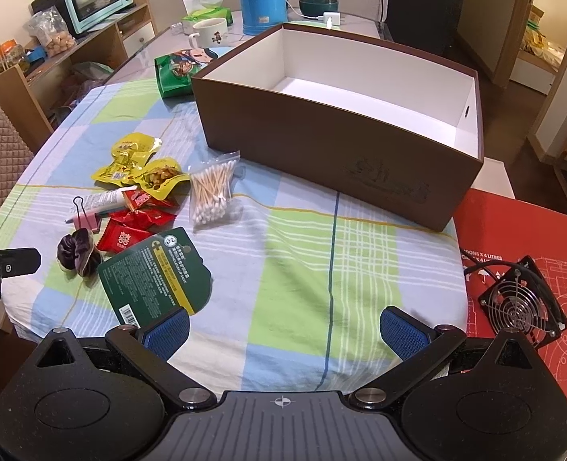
**Which is nearer to the camera, would you say: pixel (504, 159) or pixel (345, 105)?**
pixel (345, 105)

**How far is pixel (340, 7) from me, looking through this camera (inches)?**
43.6 in

**Which is the more distant of pixel (314, 308) and pixel (106, 112)?**
pixel (106, 112)

**Does pixel (211, 60) fall at a range of less than 15 in from the camera? True or false?**
false

**Work out how far pixel (302, 46) is from the camera's viewpoint. Give it in inches.**
18.1 in

**What is the Euclidean distance between pixel (314, 308) and pixel (345, 105) (inches)?**
13.7 in

